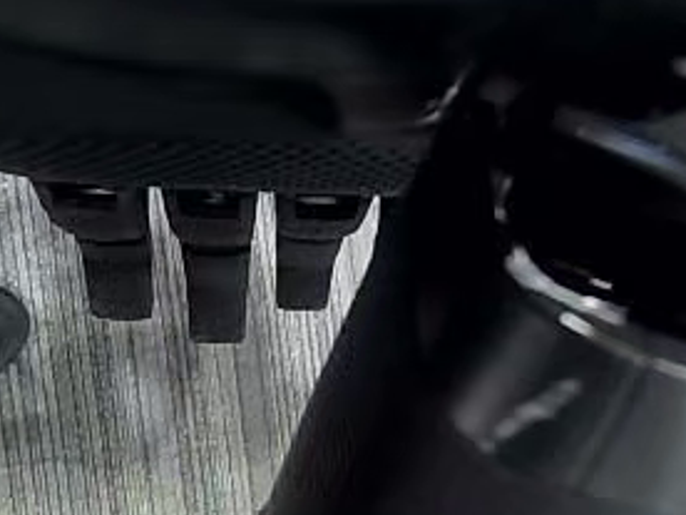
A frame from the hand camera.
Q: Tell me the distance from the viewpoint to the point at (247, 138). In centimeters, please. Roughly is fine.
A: Depth: 7 centimeters.
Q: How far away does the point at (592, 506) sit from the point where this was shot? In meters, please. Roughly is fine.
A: 0.06 meters from the camera.
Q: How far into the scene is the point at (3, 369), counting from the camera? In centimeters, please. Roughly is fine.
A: Maybe 53 centimeters.
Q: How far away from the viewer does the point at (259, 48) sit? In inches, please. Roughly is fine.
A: That's 2 inches.
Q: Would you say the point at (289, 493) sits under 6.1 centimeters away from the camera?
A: No
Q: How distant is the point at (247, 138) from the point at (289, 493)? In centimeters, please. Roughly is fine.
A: About 4 centimeters, straight-line.
